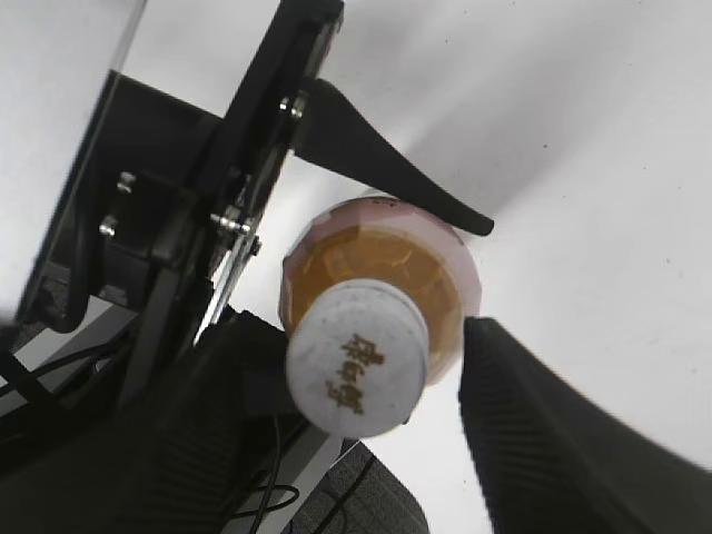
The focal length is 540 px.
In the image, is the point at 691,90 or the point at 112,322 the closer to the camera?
the point at 691,90

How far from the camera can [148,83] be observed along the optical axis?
338 millimetres

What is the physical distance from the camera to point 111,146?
148mm

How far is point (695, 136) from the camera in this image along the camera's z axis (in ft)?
0.987

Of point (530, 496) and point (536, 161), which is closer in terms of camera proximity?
point (530, 496)

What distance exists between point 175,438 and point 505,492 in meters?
0.055

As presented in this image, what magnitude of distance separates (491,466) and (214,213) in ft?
0.321

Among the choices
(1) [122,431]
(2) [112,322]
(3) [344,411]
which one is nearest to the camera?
(1) [122,431]

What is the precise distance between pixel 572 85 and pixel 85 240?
0.265m

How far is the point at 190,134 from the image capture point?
0.511ft

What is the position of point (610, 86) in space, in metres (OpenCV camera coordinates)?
(0.139, -0.088, 0.304)

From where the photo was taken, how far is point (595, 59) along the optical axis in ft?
0.994

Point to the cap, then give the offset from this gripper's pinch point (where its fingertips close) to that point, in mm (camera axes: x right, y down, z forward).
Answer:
(356, 373), offset (1, 0, -10)

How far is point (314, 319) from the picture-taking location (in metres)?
0.113

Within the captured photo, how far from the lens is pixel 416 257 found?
15.2cm

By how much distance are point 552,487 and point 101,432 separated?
0.062 metres

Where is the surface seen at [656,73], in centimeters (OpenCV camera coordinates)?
(16.2, -9.4, 29.9)

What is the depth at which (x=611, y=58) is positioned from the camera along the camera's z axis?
30.2 centimetres
